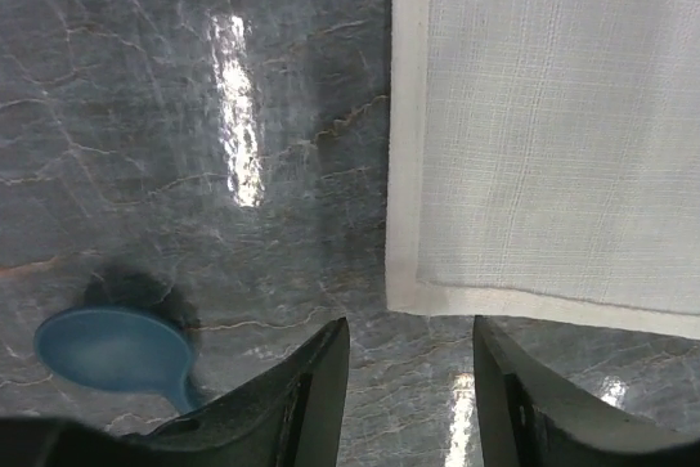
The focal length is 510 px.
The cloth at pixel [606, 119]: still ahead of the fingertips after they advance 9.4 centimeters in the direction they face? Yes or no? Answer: No
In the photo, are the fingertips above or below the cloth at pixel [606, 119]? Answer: Below
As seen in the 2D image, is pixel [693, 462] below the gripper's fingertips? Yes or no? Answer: Yes
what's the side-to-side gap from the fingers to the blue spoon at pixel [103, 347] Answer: Left: 9.3 centimeters
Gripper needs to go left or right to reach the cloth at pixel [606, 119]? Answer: Right
